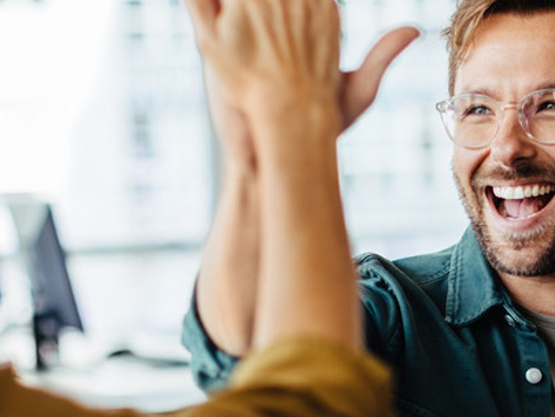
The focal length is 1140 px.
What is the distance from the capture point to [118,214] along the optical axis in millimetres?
6021

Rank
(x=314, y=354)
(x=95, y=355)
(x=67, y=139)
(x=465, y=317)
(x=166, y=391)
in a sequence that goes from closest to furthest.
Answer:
(x=314, y=354)
(x=465, y=317)
(x=166, y=391)
(x=95, y=355)
(x=67, y=139)

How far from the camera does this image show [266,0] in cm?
76

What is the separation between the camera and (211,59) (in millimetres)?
787

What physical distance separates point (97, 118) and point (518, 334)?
4639 mm

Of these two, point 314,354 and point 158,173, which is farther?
point 158,173

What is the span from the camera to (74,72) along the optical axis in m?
6.00

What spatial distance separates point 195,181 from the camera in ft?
20.0

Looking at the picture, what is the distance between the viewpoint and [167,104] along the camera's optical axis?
19.9 ft

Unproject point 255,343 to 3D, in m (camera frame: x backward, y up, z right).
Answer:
(-0.79, -0.09, -0.02)

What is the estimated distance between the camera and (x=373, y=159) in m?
6.37

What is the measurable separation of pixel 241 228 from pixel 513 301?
0.93 metres

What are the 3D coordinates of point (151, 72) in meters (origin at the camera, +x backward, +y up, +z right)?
(-6.09, 0.73, -0.67)

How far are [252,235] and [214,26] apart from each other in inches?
6.9

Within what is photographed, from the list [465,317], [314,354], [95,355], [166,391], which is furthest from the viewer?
[95,355]

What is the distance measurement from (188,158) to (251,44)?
17.5 ft

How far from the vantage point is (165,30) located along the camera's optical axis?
6.11 m

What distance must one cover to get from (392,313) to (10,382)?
91 centimetres

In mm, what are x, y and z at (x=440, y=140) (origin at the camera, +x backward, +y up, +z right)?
(-6412, 383, 921)

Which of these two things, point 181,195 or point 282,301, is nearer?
point 282,301

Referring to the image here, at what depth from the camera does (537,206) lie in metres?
1.75

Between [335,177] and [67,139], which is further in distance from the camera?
[67,139]

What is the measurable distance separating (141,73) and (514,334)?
4.67 metres
